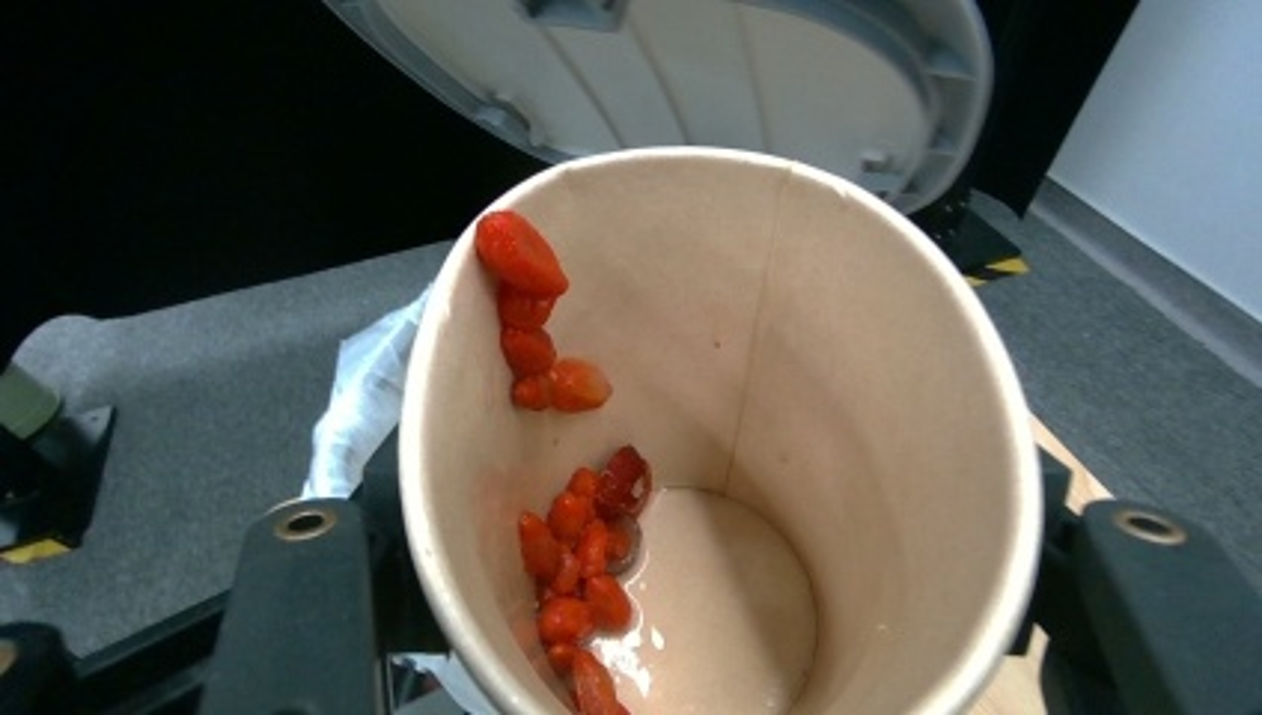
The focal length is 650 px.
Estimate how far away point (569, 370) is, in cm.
12.0
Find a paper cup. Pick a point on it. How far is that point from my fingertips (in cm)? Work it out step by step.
Where the fingertips would meet: pixel (680, 395), depth ≈ 11.2 cm
Paper cup: pixel (772, 314), depth ≈ 12.5 cm
Ahead = object depth - fingertip depth = 12.5 - 11.2 = 1.3 cm
Right of the fingertips ≈ 1.9 cm
Down from the fingertips ≈ -1.5 cm
Straight-line distance = √(ahead² + right² + down²) = √(1.3² + 1.9² + (-1.5)²) = 2.7 cm
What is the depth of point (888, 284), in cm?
9.4
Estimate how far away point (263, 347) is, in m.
1.464
